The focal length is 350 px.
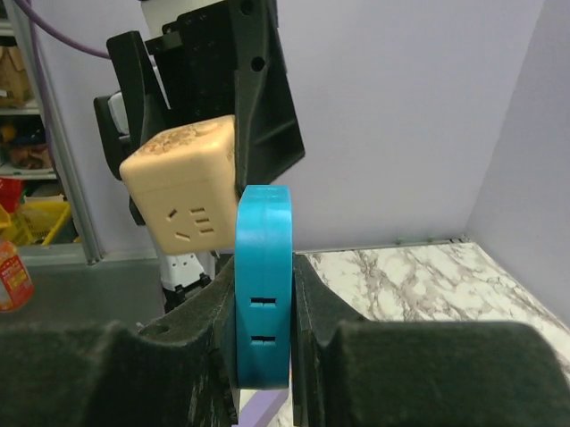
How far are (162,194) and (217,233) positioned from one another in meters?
0.03

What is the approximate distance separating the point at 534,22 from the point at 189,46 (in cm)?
88.4

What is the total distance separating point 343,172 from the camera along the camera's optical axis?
88.8 centimetres

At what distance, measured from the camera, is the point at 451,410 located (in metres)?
0.03

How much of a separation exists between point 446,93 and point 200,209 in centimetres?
82.6

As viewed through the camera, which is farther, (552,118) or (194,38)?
(552,118)

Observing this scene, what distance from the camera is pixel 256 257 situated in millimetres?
96

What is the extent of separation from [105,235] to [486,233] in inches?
40.33

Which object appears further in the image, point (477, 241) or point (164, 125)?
point (477, 241)

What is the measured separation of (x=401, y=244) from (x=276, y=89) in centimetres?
88.7

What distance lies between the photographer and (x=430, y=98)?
32.38 inches

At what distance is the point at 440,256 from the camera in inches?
37.01

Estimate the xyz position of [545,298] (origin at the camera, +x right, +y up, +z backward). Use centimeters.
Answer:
(61.6, -20.2, -81.2)

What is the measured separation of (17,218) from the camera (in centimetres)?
204.0

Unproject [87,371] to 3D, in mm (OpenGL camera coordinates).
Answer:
(-19, -15, -33)

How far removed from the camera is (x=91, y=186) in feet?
2.62

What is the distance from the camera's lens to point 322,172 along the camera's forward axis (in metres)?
0.88

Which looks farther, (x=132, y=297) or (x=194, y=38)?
(x=132, y=297)

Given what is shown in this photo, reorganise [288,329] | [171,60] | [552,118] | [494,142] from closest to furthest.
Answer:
[288,329] < [171,60] < [552,118] < [494,142]

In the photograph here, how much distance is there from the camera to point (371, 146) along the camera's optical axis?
862 millimetres

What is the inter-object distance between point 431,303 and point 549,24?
657 millimetres

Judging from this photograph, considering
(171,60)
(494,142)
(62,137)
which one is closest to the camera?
(171,60)

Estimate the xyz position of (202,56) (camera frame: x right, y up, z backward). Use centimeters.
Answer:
(-5.2, 9.9, -22.1)
